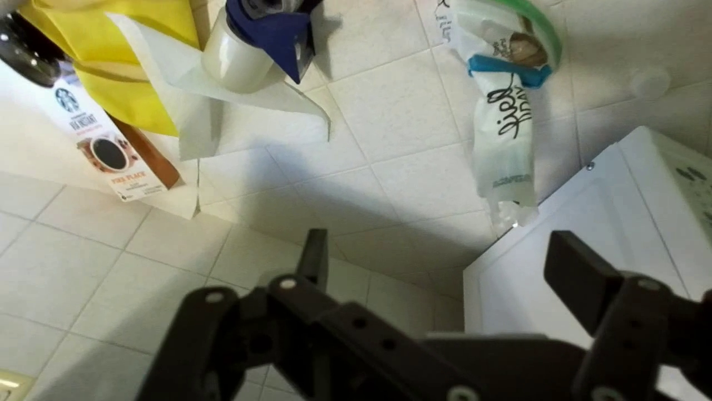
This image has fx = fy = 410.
lens-to-spot at pixel (150, 285) distance (centimeters) = 50.4
lens-to-blue-topped jar located at (239, 55) distance (centimeters) = 34.5
lens-to-spot at pixel (581, 75) distance (centimeters) = 36.3
lens-to-spot at pixel (95, 247) distance (centimeters) = 51.0
lens-to-spot at pixel (130, 62) distance (centimeters) = 38.7
